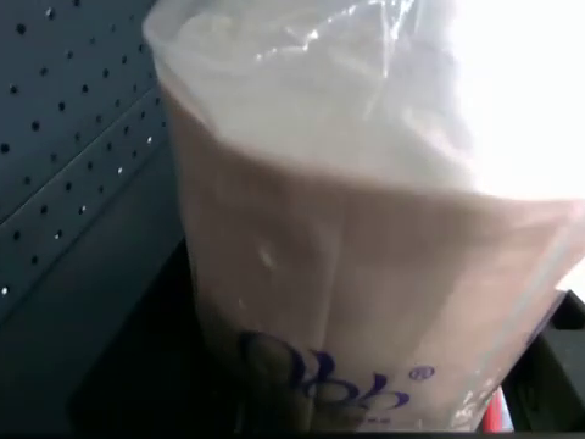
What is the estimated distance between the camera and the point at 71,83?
28.1cm

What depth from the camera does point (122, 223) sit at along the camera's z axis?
12.43 inches

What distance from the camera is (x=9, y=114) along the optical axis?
24.3 cm

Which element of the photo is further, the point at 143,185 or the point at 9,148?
the point at 143,185

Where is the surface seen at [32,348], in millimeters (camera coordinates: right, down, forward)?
(-158, 78, 250)

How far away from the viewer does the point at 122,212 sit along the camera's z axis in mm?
323

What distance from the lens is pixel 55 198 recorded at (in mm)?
284

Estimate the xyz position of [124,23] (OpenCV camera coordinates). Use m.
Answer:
(-0.132, -0.155, 0.326)

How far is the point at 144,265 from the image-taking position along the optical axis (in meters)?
0.29

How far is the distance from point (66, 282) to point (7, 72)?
13.4 cm

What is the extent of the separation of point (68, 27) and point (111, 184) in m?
0.11

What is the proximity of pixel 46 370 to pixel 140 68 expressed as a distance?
9.38 inches

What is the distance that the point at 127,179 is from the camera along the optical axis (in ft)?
1.13

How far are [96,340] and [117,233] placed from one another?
86 millimetres

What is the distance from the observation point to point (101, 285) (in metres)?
0.28

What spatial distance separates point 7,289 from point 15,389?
6.3 cm

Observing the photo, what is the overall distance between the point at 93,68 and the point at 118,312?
0.17 m

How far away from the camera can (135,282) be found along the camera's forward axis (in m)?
0.28

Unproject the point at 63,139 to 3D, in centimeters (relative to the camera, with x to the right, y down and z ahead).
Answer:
(-15.6, -5.4, 28.3)
